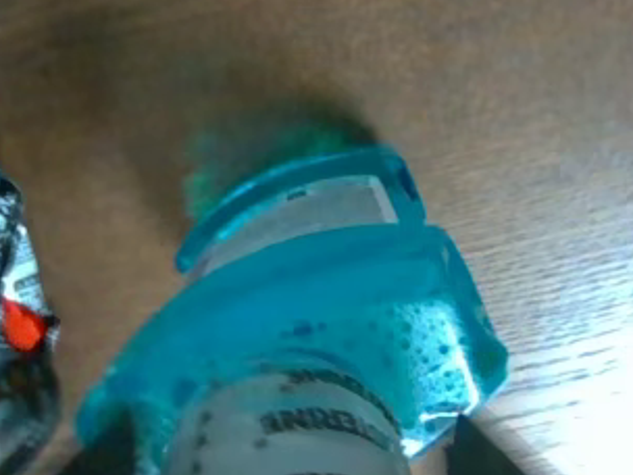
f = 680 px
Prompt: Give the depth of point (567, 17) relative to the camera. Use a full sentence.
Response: Measured from the camera, point (567, 17) is 8.5 inches away.

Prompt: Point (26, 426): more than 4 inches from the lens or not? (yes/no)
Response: yes

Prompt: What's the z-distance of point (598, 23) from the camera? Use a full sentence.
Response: Point (598, 23) has a depth from the camera of 8.5 inches.

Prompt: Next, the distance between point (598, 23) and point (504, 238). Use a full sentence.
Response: From point (598, 23) to point (504, 238) it is 3.0 inches.

